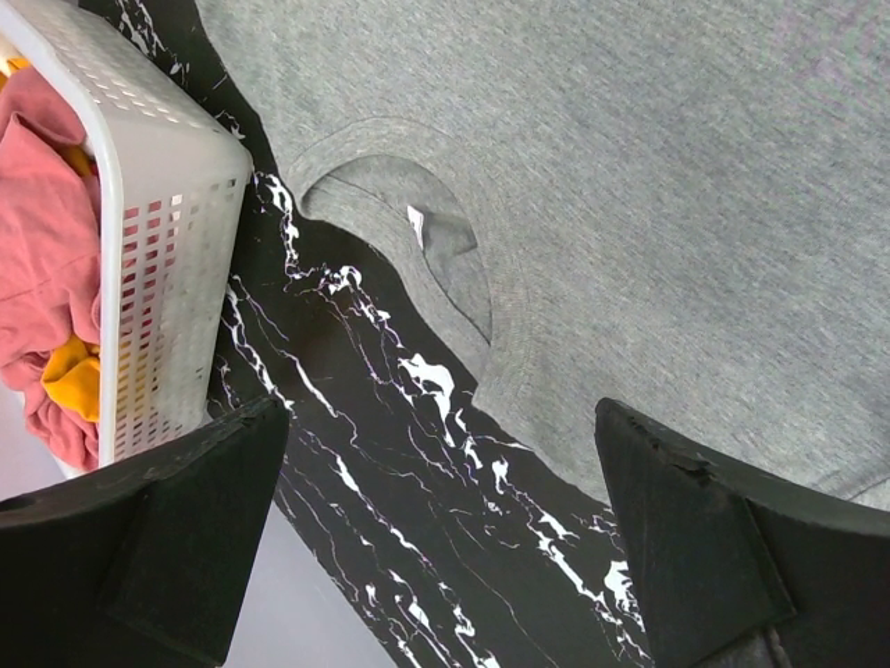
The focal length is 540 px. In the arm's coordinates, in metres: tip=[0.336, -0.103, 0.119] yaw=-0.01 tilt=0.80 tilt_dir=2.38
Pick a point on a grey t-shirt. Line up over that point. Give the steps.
Grey t-shirt: pixel (662, 170)
Going straight down, the gripper lands at: (596, 315)
Offset right in the picture ≈ 0.019 m
Offset up in the picture ≈ 0.060 m
Picture right, in the arm's axes = (cos(yaw), sin(yaw)) = (cos(-0.01), sin(-0.01)) = (1.000, -0.010)
Picture up, in the arm's axes = (-sin(yaw), cos(yaw)) = (0.010, 1.000)
Move = offset right × picture right + offset up × picture up = 0.019 × (1.000, -0.010) + 0.060 × (0.010, 1.000) = (0.020, 0.060) m
Goal = tip + move = (0.336, -0.103) + (0.020, 0.060) = (0.356, -0.043) m
Distance to move = √(0.020² + 0.060²) = 0.063 m
Lined up already (within 0.02 m)? 0.063 ≥ 0.02, so no
